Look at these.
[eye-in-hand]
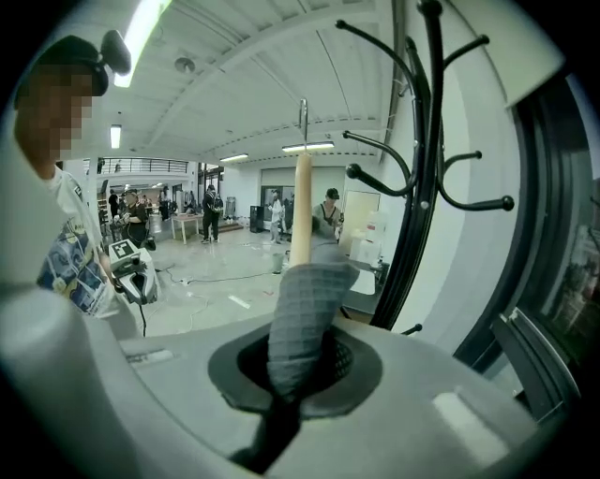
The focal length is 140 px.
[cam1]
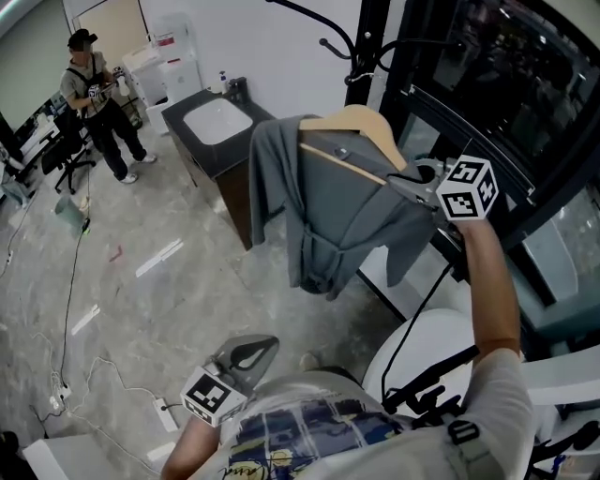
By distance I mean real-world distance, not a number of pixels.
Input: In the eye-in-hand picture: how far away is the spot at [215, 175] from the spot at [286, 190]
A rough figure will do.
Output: approx. 3.3 meters
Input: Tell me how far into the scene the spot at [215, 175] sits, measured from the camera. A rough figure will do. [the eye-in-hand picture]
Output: approx. 5.1 meters
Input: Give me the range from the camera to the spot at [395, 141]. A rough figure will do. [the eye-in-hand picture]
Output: approx. 1.6 meters
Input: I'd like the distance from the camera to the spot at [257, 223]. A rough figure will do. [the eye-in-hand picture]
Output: approx. 5.2 meters
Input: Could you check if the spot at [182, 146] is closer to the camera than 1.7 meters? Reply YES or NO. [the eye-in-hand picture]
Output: NO
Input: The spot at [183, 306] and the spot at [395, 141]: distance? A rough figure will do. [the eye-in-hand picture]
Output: approx. 3.7 meters
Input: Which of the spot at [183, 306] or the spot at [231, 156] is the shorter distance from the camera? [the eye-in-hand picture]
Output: the spot at [183, 306]
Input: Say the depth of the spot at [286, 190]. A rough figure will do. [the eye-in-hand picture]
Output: approx. 4.7 meters
